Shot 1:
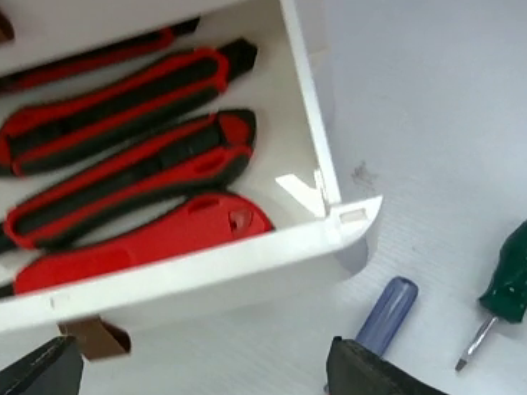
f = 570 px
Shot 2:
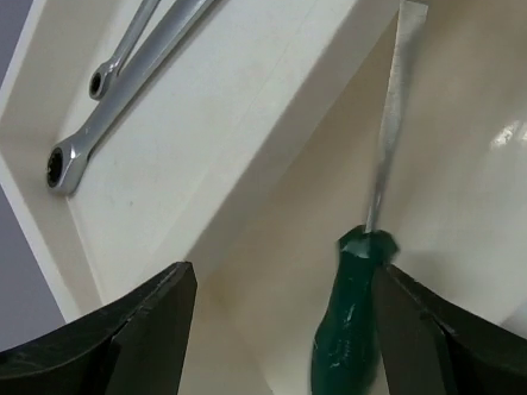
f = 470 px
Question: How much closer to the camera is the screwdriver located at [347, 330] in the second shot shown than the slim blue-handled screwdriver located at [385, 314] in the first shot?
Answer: 0.127 m

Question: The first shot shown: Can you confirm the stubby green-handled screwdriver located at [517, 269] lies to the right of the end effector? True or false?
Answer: true

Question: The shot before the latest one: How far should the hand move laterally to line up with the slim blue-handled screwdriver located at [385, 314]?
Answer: 0.106 m right

